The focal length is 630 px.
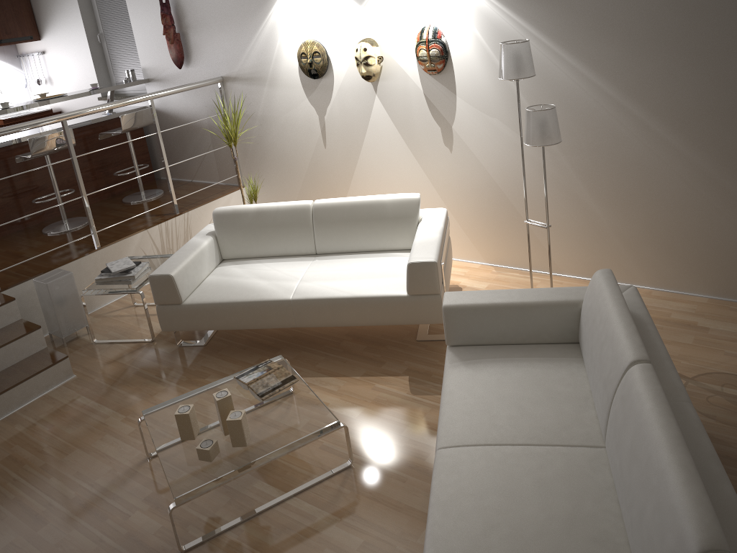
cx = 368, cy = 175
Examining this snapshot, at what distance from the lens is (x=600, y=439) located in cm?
224

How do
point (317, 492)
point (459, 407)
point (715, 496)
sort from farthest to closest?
point (317, 492)
point (459, 407)
point (715, 496)

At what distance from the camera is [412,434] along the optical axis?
9.82 ft

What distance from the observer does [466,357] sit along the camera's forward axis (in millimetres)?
2856

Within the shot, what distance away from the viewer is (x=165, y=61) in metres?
6.13

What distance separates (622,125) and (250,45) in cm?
312

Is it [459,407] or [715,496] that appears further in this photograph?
[459,407]

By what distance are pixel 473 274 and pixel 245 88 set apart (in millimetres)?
2596

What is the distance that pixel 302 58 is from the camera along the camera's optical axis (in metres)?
5.10

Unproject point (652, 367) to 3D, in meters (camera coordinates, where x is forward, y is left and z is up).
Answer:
(2.05, -0.92, -0.62)

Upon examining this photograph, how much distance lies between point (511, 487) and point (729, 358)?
5.84 feet

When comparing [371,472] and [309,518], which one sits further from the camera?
[371,472]

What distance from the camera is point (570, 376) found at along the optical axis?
2.60 metres

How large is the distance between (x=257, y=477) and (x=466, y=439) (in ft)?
3.54

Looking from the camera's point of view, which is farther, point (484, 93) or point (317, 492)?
point (484, 93)

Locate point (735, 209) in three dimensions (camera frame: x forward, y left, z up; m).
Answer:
(3.58, -2.09, -0.19)

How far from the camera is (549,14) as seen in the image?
3.85 meters

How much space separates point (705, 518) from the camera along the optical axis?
58.1 inches

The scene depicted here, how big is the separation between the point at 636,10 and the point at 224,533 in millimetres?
3337

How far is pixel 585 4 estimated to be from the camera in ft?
12.2

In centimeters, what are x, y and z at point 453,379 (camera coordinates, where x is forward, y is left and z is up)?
(272, -37, -88)

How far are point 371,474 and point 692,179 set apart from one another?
8.00ft

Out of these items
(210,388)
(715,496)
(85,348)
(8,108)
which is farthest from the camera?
(8,108)
